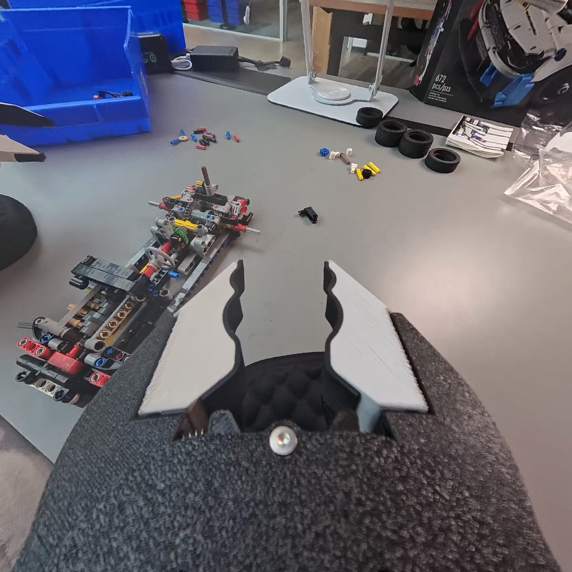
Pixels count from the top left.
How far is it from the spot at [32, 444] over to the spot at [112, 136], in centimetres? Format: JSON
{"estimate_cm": 42}

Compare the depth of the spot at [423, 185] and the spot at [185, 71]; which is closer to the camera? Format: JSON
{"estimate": "spot at [423, 185]"}

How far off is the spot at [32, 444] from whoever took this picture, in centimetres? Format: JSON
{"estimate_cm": 16}

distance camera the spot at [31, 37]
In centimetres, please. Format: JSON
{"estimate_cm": 44}

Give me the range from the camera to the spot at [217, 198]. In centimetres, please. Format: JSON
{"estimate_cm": 26}

